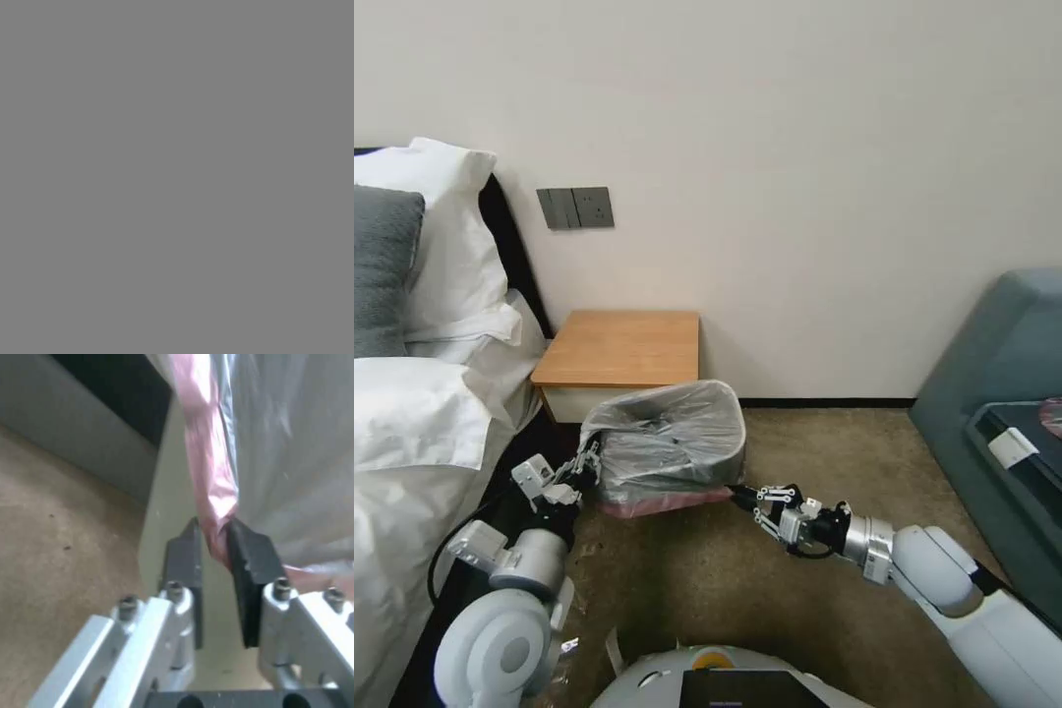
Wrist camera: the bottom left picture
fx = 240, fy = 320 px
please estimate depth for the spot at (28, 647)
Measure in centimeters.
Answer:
46.2
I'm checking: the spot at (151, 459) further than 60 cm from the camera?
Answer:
Yes
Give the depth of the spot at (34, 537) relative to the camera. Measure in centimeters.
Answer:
56.4
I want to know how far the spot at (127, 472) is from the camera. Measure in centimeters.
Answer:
80.0
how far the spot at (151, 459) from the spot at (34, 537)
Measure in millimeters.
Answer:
376
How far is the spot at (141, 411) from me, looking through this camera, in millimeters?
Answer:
677
